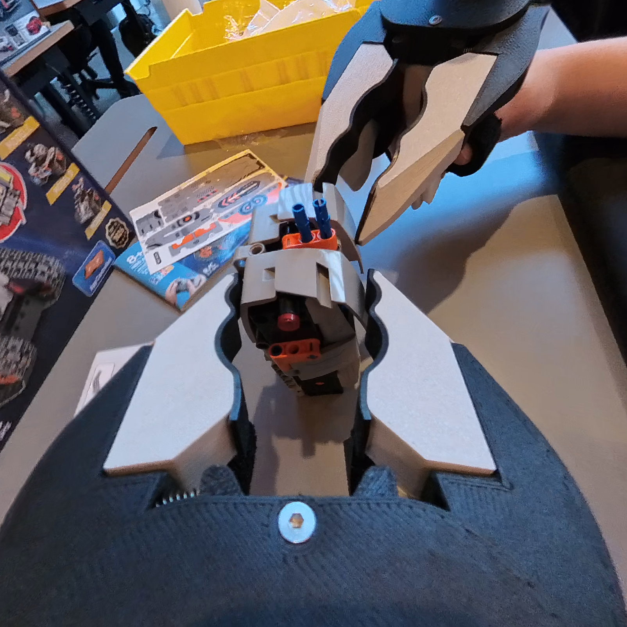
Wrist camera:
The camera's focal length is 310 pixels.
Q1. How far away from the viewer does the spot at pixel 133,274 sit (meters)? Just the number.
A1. 0.311

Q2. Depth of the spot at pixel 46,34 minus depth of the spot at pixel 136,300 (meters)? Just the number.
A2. 1.177

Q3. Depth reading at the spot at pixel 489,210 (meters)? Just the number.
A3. 0.261

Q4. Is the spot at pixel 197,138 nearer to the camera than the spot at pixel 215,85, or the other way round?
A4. spot at pixel 215,85

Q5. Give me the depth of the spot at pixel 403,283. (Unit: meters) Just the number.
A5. 0.242

